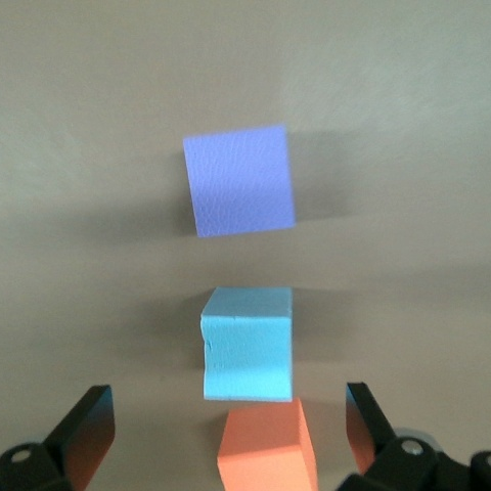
The left-right offset of the blue block at pixel <246, 321> with respect to the end effector is 5 millimetres to the right.
The in-plane displacement between the gripper axis and the orange block at pixel <266, 454> amounts to 19 millimetres to the right and 102 millimetres down.
From the end effector fingertips to the purple block at pixel <238, 169> it is 126 millimetres.
Looking down the gripper's axis, the fingertips are behind the blue block at pixel <246, 321> by 88 millimetres.
